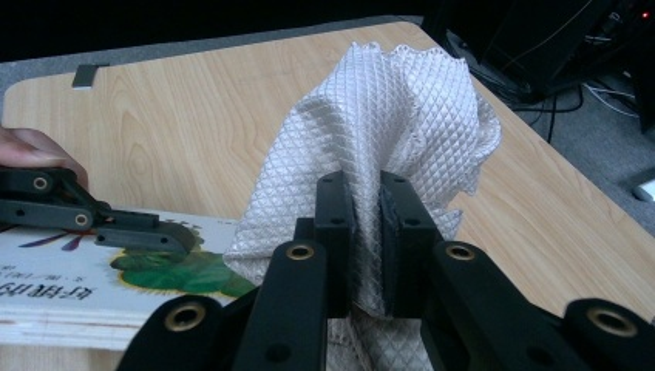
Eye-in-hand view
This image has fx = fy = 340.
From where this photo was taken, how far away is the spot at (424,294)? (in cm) The spot at (424,294) sits about 7.6 cm away.
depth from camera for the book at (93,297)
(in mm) Roughly 115 mm.
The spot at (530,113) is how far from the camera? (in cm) The depth is 146.3 cm.
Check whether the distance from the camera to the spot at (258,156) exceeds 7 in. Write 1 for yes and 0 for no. 1
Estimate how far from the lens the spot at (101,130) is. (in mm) The camera is 368 mm from the spot at (101,130).
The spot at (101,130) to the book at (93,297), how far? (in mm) Looks like 319 mm.
